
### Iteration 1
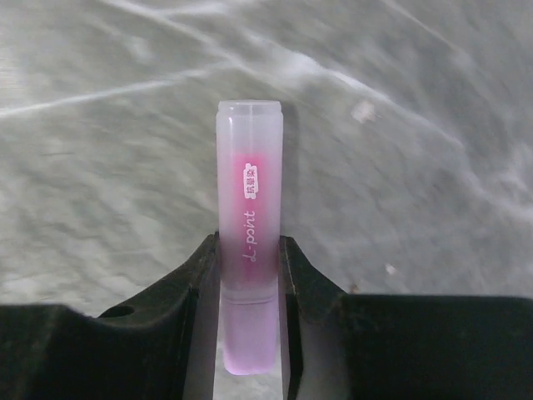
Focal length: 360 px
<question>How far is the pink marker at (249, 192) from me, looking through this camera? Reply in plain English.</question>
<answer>The pink marker at (249, 192) is at a depth of 13.0 cm.</answer>
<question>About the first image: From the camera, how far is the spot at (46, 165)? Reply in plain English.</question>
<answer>The image puts the spot at (46, 165) at a depth of 13.2 cm.</answer>
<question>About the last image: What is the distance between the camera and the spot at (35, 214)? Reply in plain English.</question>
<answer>Along the camera's viewing axis, the spot at (35, 214) is 13.8 cm out.</answer>

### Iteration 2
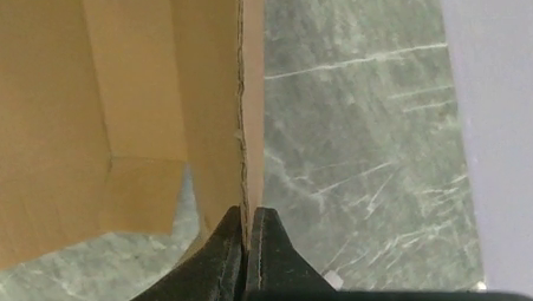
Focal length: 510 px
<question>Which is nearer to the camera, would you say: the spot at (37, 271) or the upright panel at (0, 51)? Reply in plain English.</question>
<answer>The spot at (37, 271) and the upright panel at (0, 51) differ in depth, and the closer of them is the upright panel at (0, 51).</answer>
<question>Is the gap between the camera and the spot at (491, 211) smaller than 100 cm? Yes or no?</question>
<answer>yes</answer>
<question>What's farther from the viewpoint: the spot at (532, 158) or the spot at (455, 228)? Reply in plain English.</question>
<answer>For the spot at (532, 158) versus the spot at (455, 228), the deeper object is the spot at (455, 228).</answer>
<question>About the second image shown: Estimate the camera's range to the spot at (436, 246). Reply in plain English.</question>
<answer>The camera is separated from the spot at (436, 246) by 59.8 cm.</answer>
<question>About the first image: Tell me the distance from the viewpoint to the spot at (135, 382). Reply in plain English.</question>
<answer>Looking through the camera, the spot at (135, 382) is about 5.5 cm away.</answer>

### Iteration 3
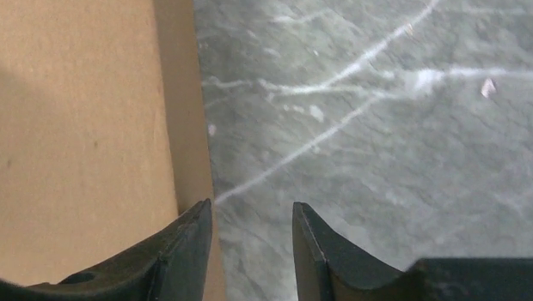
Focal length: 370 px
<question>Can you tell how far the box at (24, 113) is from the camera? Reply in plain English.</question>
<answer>The range from the camera to the box at (24, 113) is 14.3 cm.</answer>
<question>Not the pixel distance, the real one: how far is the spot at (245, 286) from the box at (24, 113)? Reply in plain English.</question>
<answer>The real-world distance between the spot at (245, 286) and the box at (24, 113) is approximately 13.4 cm.</answer>
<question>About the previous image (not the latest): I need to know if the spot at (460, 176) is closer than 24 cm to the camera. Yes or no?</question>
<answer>no</answer>
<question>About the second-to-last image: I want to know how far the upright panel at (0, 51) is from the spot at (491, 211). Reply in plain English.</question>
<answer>The distance of the upright panel at (0, 51) from the spot at (491, 211) is about 53.1 cm.</answer>
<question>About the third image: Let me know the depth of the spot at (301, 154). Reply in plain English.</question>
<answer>The camera sees the spot at (301, 154) at a depth of 19.3 cm.</answer>
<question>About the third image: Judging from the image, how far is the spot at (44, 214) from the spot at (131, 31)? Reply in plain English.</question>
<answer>The vector from the spot at (44, 214) to the spot at (131, 31) has a length of 8.0 cm.</answer>
